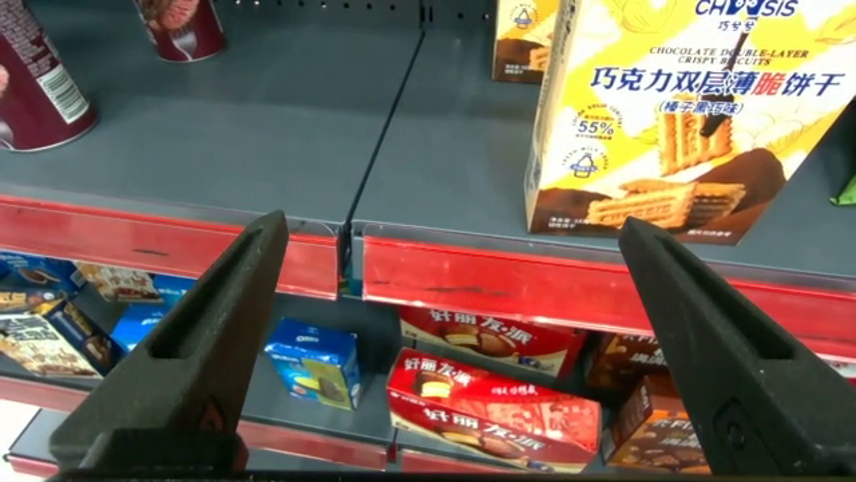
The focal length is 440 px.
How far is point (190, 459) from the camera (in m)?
0.061
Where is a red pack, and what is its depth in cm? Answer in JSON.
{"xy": [495, 402], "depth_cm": 50.4}
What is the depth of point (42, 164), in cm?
30.4
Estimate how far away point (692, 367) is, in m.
0.090
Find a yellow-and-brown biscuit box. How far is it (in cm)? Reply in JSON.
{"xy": [670, 121], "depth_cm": 19.5}
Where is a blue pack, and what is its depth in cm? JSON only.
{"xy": [314, 367], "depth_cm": 54.7}
